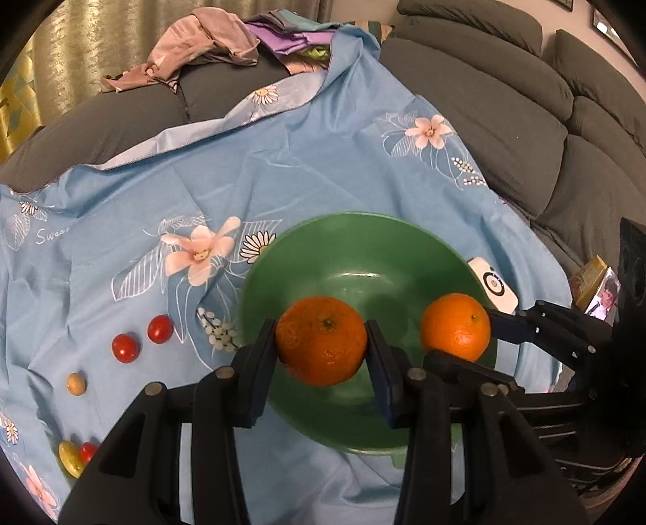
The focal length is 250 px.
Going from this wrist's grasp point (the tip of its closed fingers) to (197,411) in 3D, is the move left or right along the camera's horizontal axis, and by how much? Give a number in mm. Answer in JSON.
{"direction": "left", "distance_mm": 36}

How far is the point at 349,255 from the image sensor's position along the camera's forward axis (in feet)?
0.843

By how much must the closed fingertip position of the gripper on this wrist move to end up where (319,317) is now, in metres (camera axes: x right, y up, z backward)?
(-0.002, 0.014, 0.033)

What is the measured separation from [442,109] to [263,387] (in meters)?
0.694

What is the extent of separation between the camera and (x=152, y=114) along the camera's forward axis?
1.119ft

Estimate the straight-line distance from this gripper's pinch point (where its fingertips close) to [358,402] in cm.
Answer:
8.7

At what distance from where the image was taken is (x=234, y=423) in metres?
0.062

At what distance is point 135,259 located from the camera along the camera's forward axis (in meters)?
0.245

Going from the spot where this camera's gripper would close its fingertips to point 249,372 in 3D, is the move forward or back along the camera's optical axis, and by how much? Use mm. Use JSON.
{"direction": "back", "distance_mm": 54}

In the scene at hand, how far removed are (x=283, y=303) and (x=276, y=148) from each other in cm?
31.5

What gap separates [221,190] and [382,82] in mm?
509

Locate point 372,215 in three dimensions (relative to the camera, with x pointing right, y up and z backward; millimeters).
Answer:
(47, 47, -233)

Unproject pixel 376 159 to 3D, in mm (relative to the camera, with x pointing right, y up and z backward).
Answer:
(107, 216, -472)

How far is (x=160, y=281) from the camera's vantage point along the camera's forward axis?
23.3cm

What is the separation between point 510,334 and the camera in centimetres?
12.3

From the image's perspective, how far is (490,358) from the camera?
146 millimetres

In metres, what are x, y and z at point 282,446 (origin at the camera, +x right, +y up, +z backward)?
(-0.031, -0.139, -0.150)

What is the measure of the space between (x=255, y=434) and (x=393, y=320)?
17.2 cm

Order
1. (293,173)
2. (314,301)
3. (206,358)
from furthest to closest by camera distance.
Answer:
(293,173) > (206,358) > (314,301)

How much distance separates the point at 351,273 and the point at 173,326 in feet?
0.649

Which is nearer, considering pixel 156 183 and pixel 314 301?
pixel 314 301

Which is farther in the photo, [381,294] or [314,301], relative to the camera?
[381,294]

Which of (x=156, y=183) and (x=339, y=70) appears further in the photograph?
(x=339, y=70)

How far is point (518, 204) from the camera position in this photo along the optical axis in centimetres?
50.6

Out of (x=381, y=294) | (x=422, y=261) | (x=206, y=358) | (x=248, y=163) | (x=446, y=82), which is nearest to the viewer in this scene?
(x=206, y=358)

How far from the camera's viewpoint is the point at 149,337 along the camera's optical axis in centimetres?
19.4

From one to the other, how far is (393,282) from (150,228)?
33.2 centimetres
